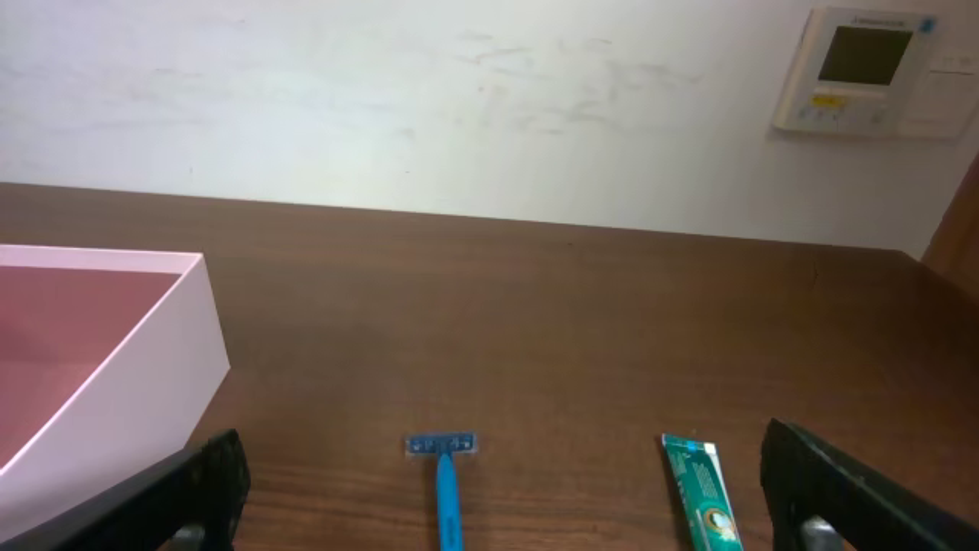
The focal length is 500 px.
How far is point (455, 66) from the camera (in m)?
0.548
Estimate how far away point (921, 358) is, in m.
0.435
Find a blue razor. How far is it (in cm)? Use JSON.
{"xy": [444, 444], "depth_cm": 30.3}
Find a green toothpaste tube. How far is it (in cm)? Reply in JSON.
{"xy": [695, 464], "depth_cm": 29.9}
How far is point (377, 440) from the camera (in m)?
0.311
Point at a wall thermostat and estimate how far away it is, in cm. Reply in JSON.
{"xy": [861, 55], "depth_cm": 52.9}
